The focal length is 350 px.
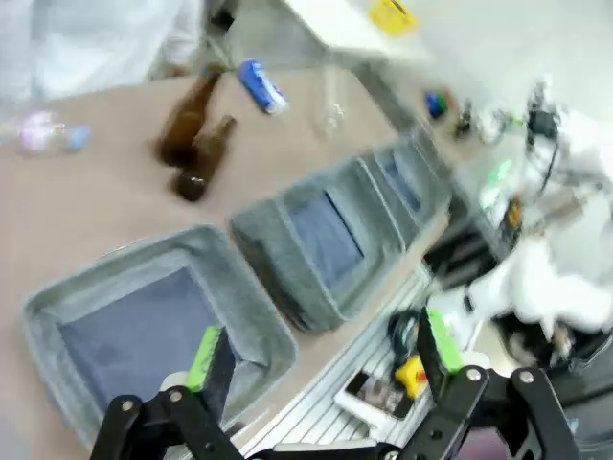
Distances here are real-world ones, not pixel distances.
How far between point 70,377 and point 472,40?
3.408m

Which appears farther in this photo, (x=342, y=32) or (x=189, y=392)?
(x=342, y=32)

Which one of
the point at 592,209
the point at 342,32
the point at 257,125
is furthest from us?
the point at 592,209

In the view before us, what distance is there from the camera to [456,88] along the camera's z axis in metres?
2.838

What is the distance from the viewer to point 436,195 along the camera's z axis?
975 millimetres

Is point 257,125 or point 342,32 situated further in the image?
point 342,32

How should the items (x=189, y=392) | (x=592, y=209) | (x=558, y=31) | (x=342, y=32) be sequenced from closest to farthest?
(x=189, y=392) → (x=342, y=32) → (x=558, y=31) → (x=592, y=209)

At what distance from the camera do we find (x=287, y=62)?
2.089 m

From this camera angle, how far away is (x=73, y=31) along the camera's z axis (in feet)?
1.310

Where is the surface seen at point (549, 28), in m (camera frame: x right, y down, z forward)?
(2.069, -1.765, 2.053)

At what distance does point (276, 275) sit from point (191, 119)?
0.255 m

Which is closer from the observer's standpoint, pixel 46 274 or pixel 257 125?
pixel 46 274

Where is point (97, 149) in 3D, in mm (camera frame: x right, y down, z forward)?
(-319, -131, 452)

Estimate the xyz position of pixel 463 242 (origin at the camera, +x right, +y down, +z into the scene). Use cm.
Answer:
(109.1, 5.4, 226.5)

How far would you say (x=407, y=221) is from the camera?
769 mm

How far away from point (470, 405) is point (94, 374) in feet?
1.300

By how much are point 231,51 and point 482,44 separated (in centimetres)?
216.0

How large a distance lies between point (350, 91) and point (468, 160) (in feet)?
4.269

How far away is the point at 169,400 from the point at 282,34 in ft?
7.593

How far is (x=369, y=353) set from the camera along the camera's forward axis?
0.814 meters

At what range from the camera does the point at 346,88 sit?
1.023 meters

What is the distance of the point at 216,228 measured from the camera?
44.3cm

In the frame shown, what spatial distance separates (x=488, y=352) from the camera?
1.021 metres
